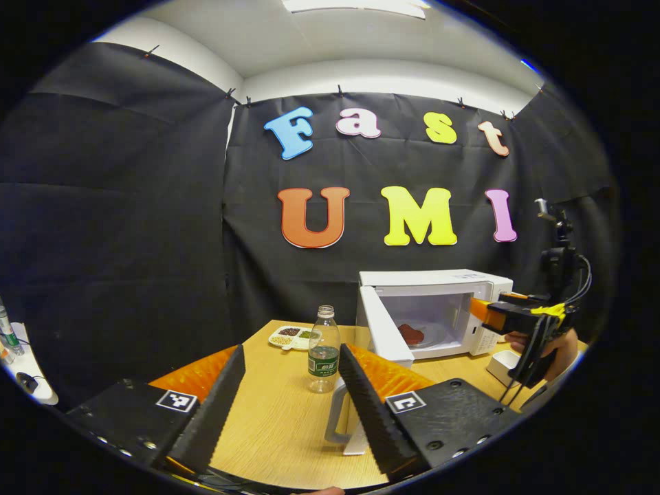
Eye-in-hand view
Prompt: Let me know the depth of point (254, 177). Give it in cm. No need to be exact. Return JSON.
Response: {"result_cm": 92}

Prompt: Taking depth into account, what's the distance between point (409, 286) and point (299, 238)? Give it in cm. No need to be exact. Return JSON.
Response: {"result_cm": 57}

Prompt: From this vantage point, how far off is point (117, 297)? Give it in cm. No need to be exact. Return JSON.
Response: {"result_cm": 42}

Prompt: How far is point (299, 238) from me, looking through this camera? Give it in cm. No need to be exact. Return JSON.
Response: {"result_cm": 91}

Prompt: Distance from camera to point (170, 123) minus distance to point (409, 286): what is it? Give it in cm. No need to be exact. Return JSON.
Response: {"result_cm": 13}

Prompt: How distant is point (254, 177) from point (177, 330)? Give it in cm. No need to be exact. Return JSON.
Response: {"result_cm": 82}

